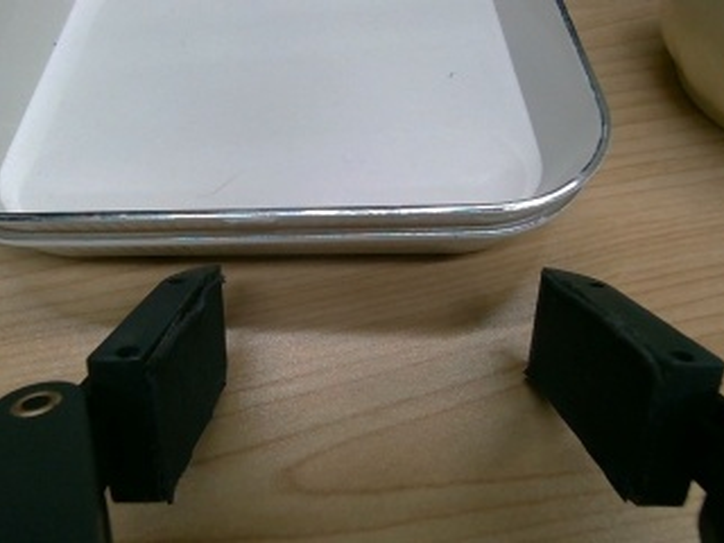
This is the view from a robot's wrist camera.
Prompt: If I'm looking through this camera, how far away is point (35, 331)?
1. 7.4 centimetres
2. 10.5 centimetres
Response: 2.

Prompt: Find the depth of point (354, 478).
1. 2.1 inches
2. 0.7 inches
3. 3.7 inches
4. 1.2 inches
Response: 3.

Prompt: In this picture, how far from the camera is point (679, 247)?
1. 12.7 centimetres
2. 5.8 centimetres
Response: 1.

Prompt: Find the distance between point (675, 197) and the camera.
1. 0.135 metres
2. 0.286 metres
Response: 1.

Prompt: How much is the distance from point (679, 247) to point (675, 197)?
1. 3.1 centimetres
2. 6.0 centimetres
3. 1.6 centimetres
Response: 3.

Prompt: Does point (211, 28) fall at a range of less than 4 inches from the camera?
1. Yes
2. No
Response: 2.

